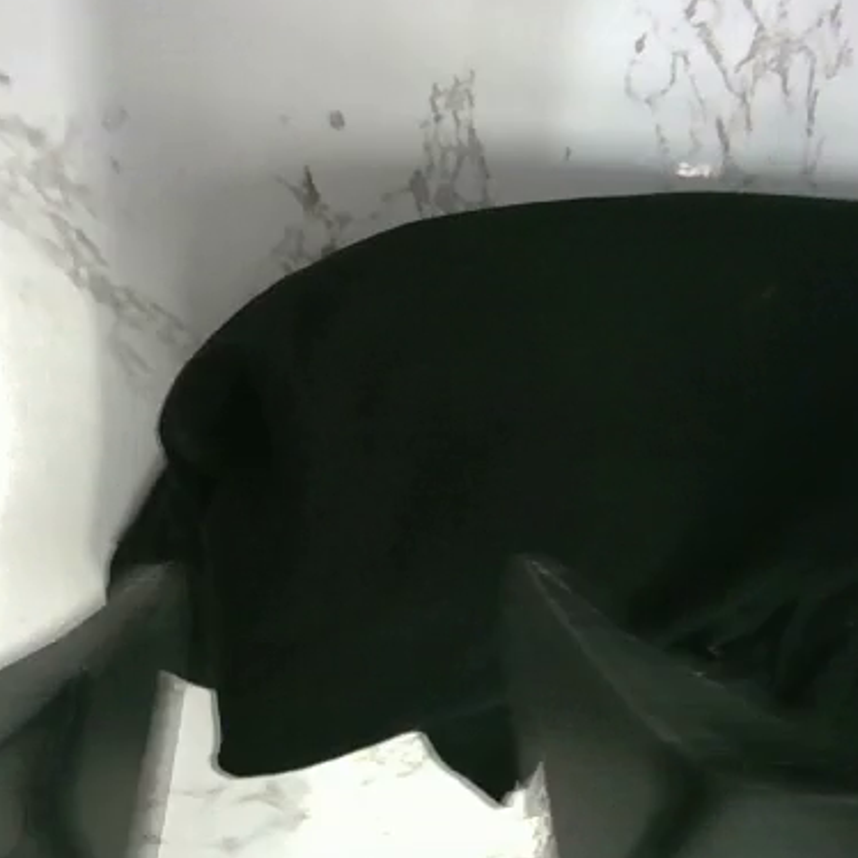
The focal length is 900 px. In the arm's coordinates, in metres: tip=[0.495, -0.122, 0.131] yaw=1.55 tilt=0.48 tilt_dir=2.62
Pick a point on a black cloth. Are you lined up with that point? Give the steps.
Black cloth: at (781, 418)
Going straight down, the gripper lands at: (259, 381)
Error right in the image ~ 0.156 m
Error up in the image ~ -0.026 m
Image right, in the arm's axes = (cos(yaw), sin(yaw)) = (cos(1.55), sin(1.55)) = (0.021, 1.000)
Image up, in the arm's axes = (-sin(yaw), cos(yaw)) = (-1.000, 0.021)
Move = error right * image right + error up * image up = 0.156 * (0.021, 1.000) + (-0.026) * (-1.000, 0.021) = (0.029, 0.155) m
Target = tip + move = (0.495, -0.122) + (0.029, 0.155) = (0.524, 0.033) m
Length of the move = sqrt(0.029**2 + 0.155**2) = 0.158 m
Lined up (within 0.02 m)? 0.158 >= 0.02, so no
